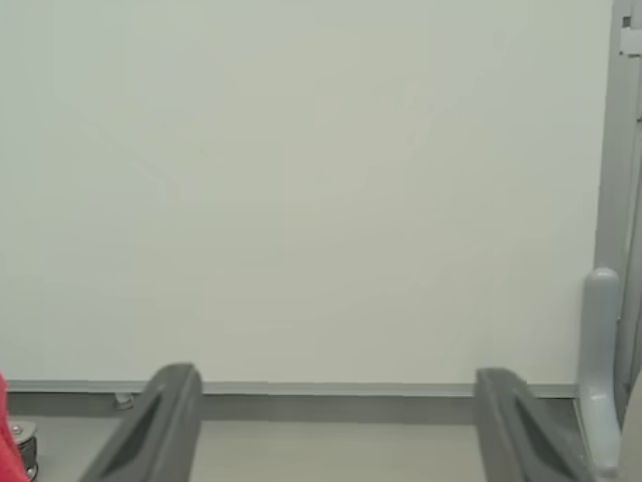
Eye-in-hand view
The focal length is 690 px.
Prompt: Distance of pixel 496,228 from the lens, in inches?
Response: 31.4

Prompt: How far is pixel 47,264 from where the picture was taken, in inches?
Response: 36.5

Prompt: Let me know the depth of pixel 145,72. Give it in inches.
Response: 31.8

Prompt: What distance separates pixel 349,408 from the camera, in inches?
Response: 38.4

